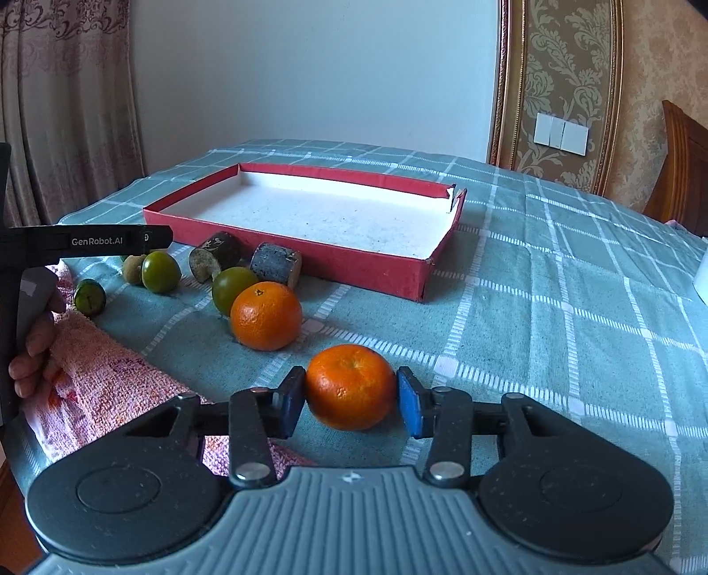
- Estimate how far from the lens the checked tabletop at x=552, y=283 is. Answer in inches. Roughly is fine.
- 10 in
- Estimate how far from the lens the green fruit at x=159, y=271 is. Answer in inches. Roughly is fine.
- 9 in
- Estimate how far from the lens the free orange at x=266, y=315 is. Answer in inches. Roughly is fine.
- 7 in
